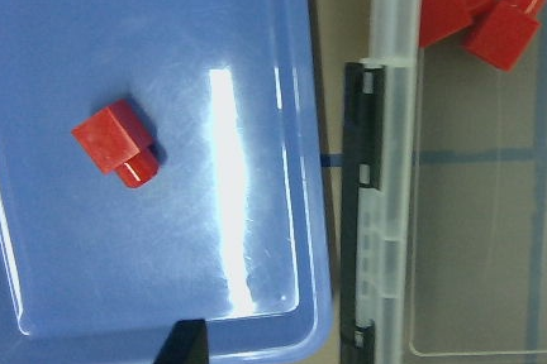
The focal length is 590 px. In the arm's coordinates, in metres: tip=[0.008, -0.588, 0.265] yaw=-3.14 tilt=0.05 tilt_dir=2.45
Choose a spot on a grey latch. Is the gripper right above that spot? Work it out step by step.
Grey latch: at (353, 188)
Where the gripper would land: (357, 210)
Offset right in the image ~ -0.001 m
Offset up in the image ~ 0.009 m
Image right, in the arm's axes = (cos(yaw), sin(yaw)) = (cos(-3.14), sin(-3.14)) = (-1.000, -0.002)
Image up, in the arm's axes = (-sin(yaw), cos(yaw)) = (0.002, -1.000)
Move = offset right * image right + offset up * image up = -0.001 * (-1.000, -0.002) + 0.009 * (0.002, -1.000) = (0.001, -0.009) m
Target = tip + move = (0.008, -0.588) + (0.001, -0.009) = (0.009, -0.597) m
Distance to move = sqrt(0.001**2 + (-0.009)**2) = 0.009 m
Lined up (within 0.02 m)? 0.009 < 0.02, so yes
